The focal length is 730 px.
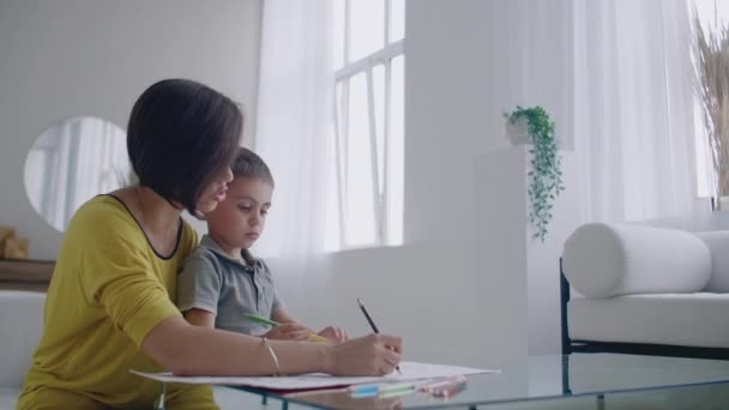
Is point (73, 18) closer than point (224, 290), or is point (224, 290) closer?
point (224, 290)

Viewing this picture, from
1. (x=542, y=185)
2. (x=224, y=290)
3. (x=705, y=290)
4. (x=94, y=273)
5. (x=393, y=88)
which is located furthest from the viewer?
(x=393, y=88)

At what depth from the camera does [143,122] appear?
3.50 ft

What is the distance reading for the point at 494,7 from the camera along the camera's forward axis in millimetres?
4219

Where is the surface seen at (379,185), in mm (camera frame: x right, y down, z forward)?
(113, -149, 5484)

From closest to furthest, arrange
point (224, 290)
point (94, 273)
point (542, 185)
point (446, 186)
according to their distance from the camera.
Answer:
point (94, 273)
point (224, 290)
point (542, 185)
point (446, 186)

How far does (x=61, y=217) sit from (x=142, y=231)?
5193 mm

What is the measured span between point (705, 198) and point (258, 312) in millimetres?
2555

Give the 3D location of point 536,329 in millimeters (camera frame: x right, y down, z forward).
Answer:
(785, 566, 3328)

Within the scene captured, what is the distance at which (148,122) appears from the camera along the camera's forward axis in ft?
3.49

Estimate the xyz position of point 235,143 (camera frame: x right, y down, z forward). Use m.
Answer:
(-0.20, -0.09, 1.11)

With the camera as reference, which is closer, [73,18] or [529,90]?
[529,90]

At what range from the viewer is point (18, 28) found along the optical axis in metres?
5.90

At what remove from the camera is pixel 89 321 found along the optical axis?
1.06 m

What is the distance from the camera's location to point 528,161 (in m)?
3.42

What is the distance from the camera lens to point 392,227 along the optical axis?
536 cm

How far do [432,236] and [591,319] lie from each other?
84.4 inches

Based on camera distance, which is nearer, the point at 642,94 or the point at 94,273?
the point at 94,273

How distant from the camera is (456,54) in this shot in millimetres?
4656

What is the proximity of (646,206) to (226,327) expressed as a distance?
263cm

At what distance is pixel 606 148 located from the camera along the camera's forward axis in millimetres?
3572

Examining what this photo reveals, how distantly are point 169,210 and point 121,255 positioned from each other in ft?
0.59

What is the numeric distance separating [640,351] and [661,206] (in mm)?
1087
